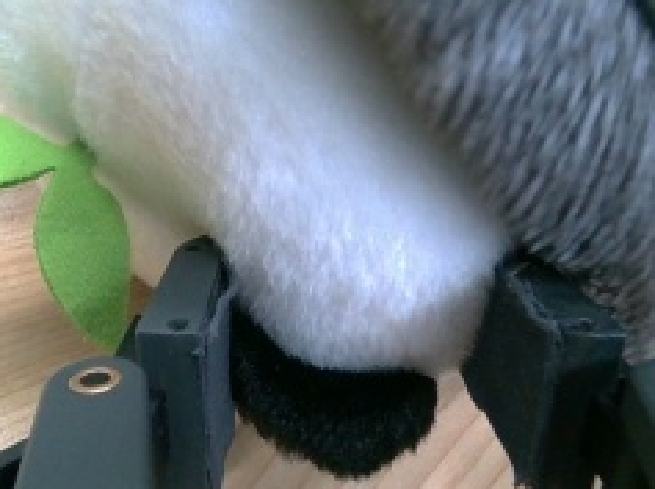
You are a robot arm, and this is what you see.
What width must the gripper clear to close on the green felt leaf at (81, 227)? [inches]
Answer:
Roughly 0.6 inches
Can u tell how long the green felt leaf at (81, 227) is
[inches]
Answer:
Roughly 1.1 inches
The green felt leaf at (81, 227) — depth? [inches]
Answer:
Roughly 4.1 inches
